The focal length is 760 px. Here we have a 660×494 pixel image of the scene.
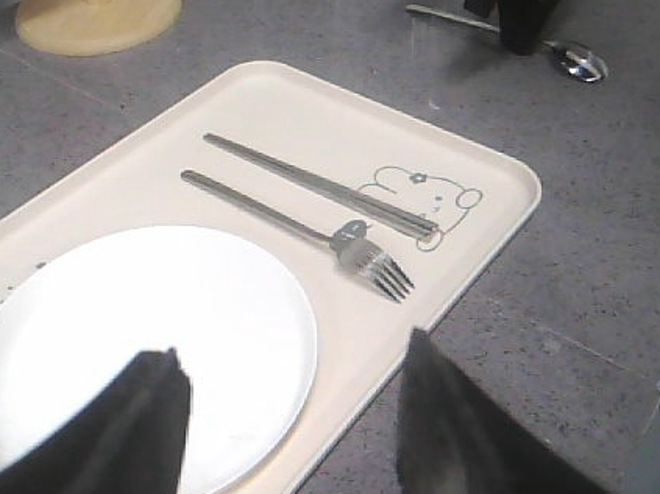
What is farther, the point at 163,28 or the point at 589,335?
the point at 163,28

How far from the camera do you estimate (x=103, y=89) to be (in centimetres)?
60.7

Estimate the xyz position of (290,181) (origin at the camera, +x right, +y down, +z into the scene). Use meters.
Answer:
(-0.027, -0.045, 0.521)

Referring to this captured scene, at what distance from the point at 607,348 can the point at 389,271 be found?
0.412ft

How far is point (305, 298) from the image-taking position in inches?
16.71

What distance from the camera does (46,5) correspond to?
684mm

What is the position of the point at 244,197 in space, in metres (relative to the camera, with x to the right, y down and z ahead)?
(-0.057, -0.033, 0.508)

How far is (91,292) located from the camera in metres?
0.445

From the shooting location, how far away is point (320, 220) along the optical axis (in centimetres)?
49.4

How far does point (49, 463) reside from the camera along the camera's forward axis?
0.268ft

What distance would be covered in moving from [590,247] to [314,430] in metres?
0.209

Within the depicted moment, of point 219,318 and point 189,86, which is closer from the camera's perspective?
point 219,318

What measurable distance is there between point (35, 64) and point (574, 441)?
0.512 meters

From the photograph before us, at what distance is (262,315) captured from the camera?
0.431 meters

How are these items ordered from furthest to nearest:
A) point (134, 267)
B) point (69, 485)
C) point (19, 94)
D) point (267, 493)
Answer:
point (19, 94) → point (134, 267) → point (267, 493) → point (69, 485)

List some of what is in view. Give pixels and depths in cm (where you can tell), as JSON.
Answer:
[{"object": "wooden mug stand", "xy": [97, 8], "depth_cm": 67.7}, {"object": "round white plate", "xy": [144, 343]}, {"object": "silver fork", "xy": [292, 217], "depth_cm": 49.7}, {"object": "cream tray", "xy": [479, 172], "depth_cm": 52.2}, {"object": "spoon", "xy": [581, 64], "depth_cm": 60.3}]

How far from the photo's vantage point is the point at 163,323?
43.3 cm
